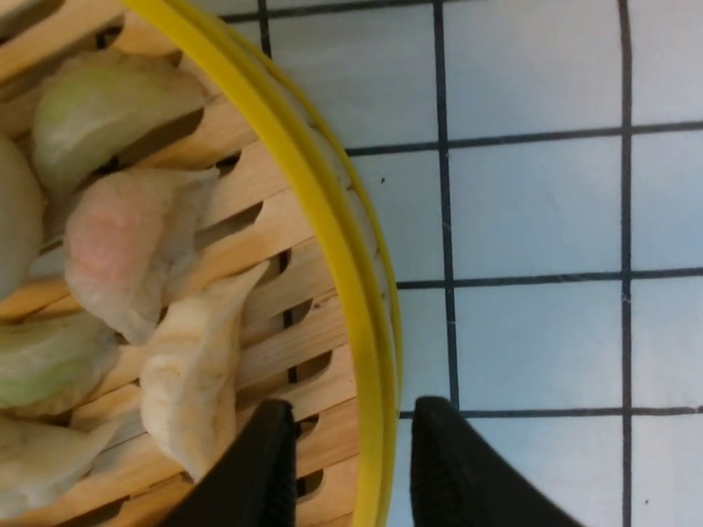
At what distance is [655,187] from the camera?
18.3 cm

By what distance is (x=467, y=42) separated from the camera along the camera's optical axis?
0.18 metres

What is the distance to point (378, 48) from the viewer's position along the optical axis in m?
0.18

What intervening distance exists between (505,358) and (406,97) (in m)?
0.08

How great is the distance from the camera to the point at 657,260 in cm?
18.6

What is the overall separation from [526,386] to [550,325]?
0.02m

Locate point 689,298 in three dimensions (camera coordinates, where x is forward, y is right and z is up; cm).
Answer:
(18.8, 9.3, -1.0)

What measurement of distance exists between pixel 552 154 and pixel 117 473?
0.482 ft

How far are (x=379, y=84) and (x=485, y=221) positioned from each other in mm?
48

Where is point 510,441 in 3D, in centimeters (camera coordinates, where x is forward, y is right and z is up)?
(19.8, 4.7, -5.3)

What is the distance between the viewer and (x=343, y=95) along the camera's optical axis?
0.604ft

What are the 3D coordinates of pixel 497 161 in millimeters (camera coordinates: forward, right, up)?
(185, 40, 28)

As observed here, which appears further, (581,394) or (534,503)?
(581,394)

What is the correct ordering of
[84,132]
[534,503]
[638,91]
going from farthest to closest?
[638,91] > [84,132] > [534,503]

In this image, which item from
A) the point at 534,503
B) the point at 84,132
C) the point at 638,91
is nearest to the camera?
the point at 534,503

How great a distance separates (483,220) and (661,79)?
0.189ft

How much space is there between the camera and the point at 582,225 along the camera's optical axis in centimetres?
18.6

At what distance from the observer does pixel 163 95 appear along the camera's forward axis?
0.16 metres

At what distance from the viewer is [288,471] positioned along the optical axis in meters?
0.11

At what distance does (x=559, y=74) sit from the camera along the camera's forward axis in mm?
180

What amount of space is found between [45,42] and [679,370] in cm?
18.9

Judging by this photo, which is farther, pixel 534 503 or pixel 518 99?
pixel 518 99

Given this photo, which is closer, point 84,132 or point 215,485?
point 215,485
